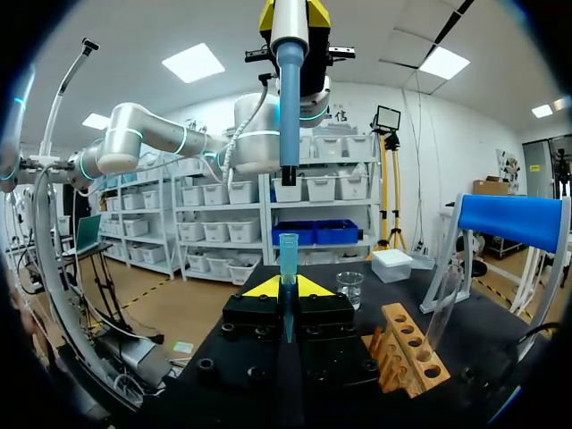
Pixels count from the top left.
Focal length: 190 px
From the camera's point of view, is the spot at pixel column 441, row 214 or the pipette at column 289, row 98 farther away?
The spot at pixel column 441, row 214
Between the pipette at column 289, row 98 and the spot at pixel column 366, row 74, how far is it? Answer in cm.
Approx. 274 cm
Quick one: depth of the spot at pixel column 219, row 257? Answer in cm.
Approx. 208 cm
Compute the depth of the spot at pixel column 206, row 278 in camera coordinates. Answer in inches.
Approx. 79 in
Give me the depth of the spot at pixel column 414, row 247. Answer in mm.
Approx. 2200 mm
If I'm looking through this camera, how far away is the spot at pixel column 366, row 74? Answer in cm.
Approx. 192 cm
